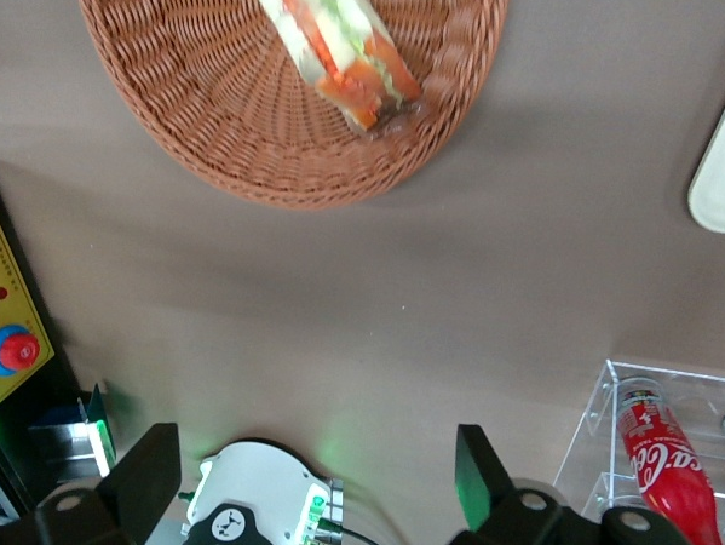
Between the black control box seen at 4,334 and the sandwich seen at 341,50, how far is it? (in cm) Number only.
50.1

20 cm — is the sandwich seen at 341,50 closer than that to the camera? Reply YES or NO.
NO

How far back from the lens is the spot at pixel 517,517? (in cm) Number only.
9.8

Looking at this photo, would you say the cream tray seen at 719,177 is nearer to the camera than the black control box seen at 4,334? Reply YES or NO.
YES

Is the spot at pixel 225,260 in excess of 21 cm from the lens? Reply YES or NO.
YES

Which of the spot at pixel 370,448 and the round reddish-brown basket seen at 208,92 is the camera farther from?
spot at pixel 370,448

